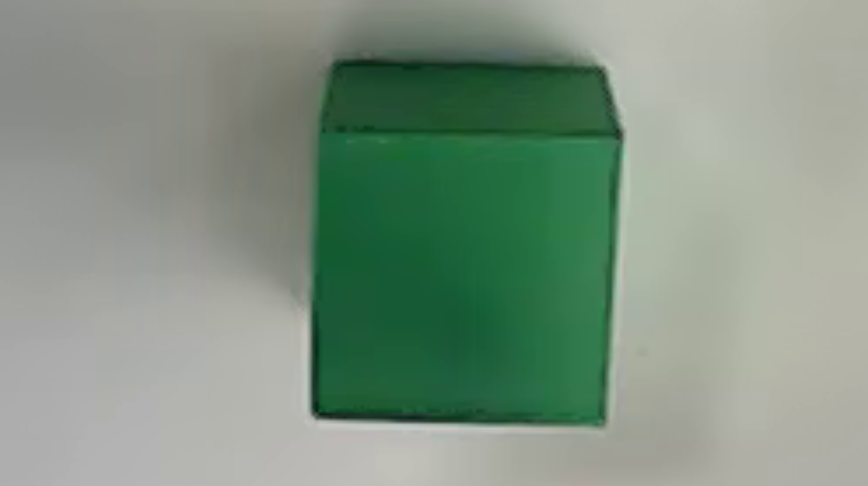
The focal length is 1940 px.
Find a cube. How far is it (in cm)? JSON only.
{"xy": [470, 180], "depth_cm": 12.8}
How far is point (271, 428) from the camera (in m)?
0.150
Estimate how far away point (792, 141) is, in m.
0.150
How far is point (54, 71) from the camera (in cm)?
14.3
